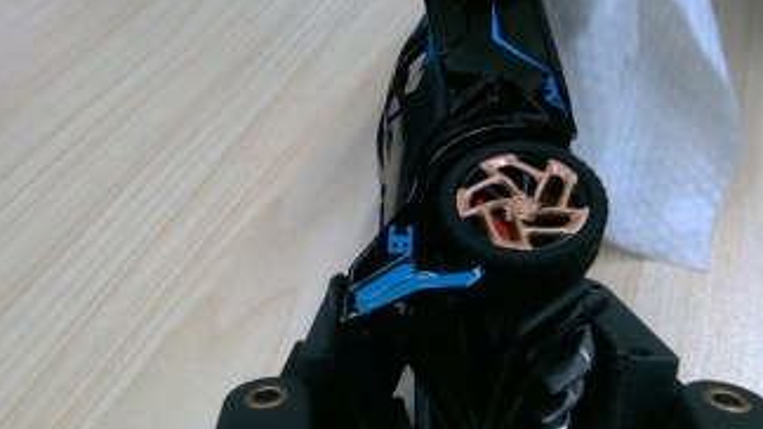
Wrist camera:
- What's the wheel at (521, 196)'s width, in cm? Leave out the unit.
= 2.4
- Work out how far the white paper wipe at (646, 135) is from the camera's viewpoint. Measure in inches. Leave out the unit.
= 6.0
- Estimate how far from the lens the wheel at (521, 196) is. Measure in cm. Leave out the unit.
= 7.4
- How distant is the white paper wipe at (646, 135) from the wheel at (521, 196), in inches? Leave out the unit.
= 3.9
